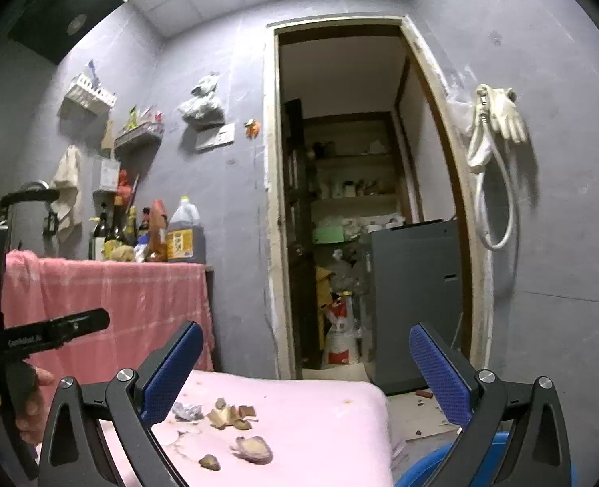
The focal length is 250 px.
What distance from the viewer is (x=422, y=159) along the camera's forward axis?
5.151ft

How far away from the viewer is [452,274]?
1.039 metres

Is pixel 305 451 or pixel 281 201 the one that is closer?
pixel 305 451

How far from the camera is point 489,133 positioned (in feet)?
1.791

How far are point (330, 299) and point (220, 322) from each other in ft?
3.375

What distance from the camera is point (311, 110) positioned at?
80.19 inches

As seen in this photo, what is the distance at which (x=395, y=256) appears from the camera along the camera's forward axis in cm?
108.1

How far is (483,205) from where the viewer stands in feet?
2.208

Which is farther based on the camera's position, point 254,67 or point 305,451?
point 254,67

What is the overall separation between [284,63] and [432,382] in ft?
6.089

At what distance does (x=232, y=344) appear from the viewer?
2.612 feet

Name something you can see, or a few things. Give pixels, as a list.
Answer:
- glove [505, 112]
- blue tub [418, 473]

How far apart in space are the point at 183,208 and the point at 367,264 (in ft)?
2.948

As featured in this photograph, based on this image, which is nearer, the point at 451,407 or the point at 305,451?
the point at 451,407

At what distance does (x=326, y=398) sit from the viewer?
33.0 centimetres

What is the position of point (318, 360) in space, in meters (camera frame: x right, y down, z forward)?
(0.129, 0.802, 1.560)

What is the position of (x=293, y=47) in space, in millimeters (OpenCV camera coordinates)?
(-46, -1280, 1234)

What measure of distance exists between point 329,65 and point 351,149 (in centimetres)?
84.4
